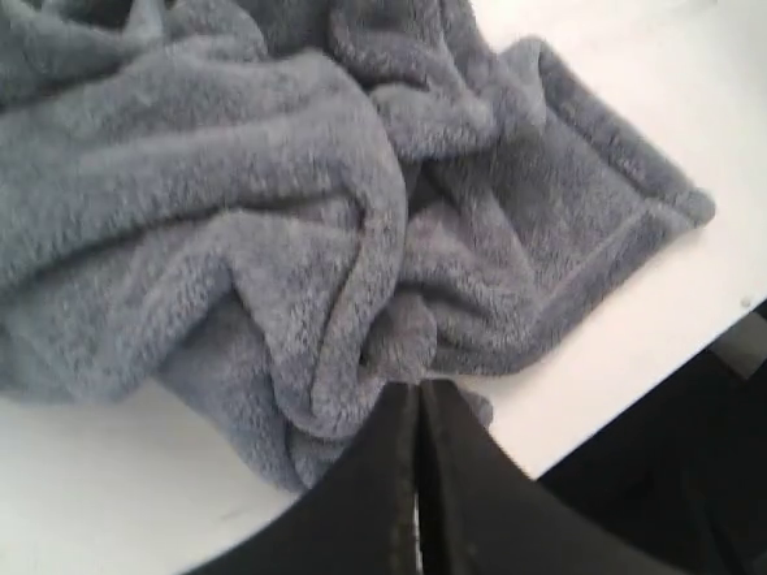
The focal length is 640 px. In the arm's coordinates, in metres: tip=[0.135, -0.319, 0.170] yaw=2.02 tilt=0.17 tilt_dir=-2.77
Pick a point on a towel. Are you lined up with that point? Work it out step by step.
Towel: at (300, 221)
Going straight down, the gripper lands at: (412, 287)
Error right in the picture ≈ -0.037 m
Error up in the picture ≈ 0.033 m
Picture right, in the arm's axes = (cos(yaw), sin(yaw)) = (cos(2.02), sin(2.02)) = (-0.434, 0.901)
Picture up, in the arm's axes = (-sin(yaw), cos(yaw)) = (-0.901, -0.434)
Move = error right · picture right + error up · picture up = -0.037 · (-0.434, 0.901) + 0.033 · (-0.901, -0.434) = (-0.014, -0.048) m
Goal = tip + move = (0.135, -0.319) + (-0.014, -0.048) = (0.121, -0.367) m
Distance to move = √((-0.014)² + (-0.048)²) = 0.050 m
Lined up (within 0.02 m)? 0.050 ≥ 0.02, so no
